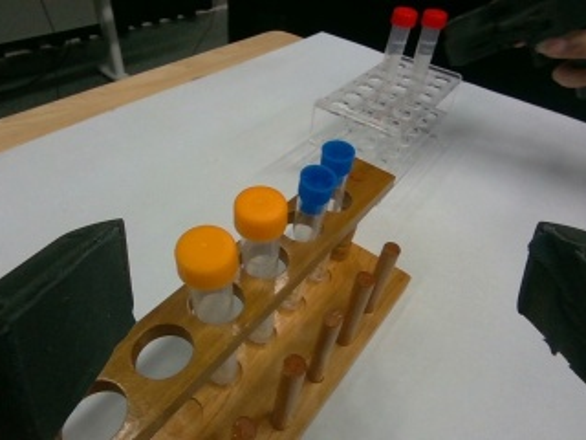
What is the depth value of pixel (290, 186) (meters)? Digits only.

0.364

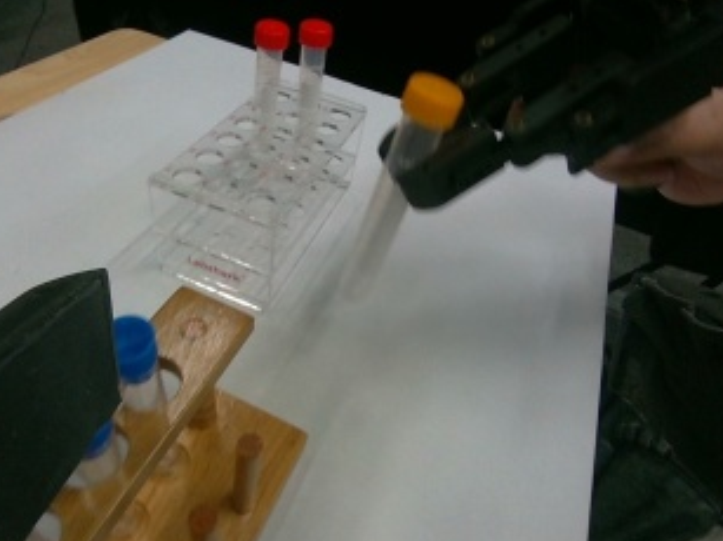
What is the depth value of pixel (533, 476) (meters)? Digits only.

0.275

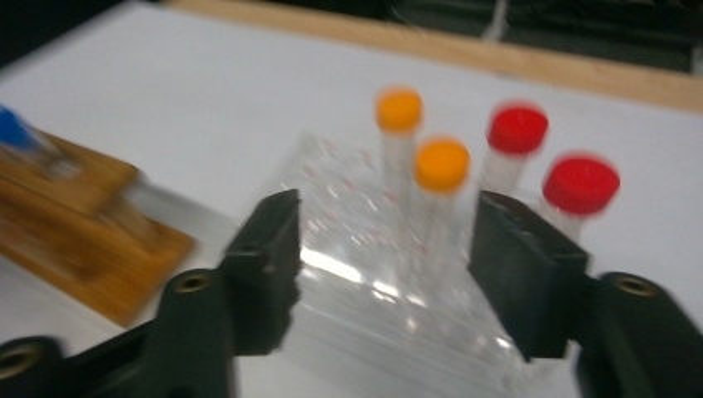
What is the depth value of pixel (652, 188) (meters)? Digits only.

0.266

